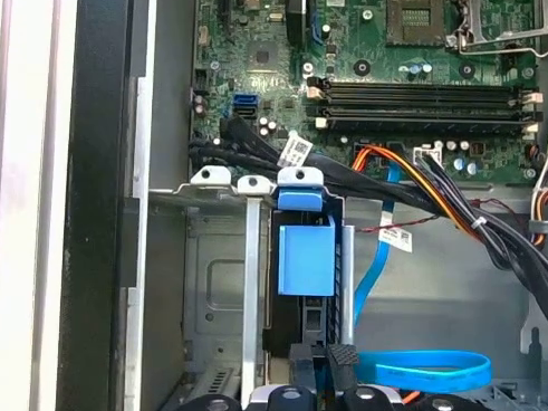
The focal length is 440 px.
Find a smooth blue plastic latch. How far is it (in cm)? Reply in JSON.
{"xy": [306, 273], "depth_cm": 16.7}
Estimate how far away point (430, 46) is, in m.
0.316
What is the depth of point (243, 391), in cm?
16.7
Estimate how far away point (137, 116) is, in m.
0.161
